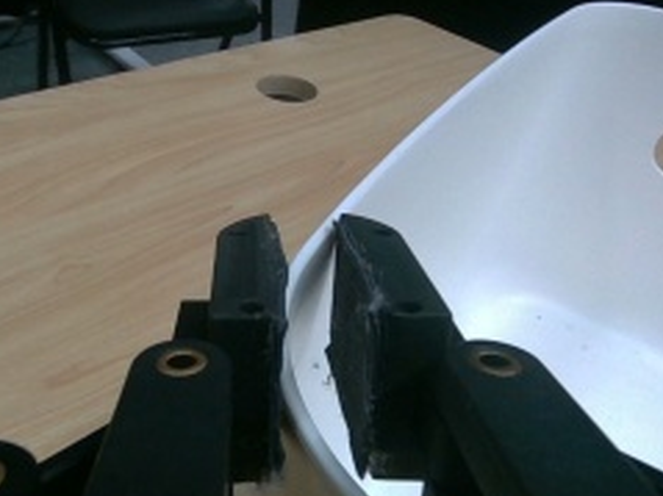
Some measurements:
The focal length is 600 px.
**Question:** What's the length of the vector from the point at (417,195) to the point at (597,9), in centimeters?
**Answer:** 11.6

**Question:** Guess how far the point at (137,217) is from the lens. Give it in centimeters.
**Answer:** 33.0

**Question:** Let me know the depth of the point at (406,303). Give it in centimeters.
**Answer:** 8.1

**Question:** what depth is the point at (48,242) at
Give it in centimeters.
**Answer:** 30.1

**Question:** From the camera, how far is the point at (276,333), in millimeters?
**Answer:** 78

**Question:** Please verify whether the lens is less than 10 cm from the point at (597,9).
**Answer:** No.

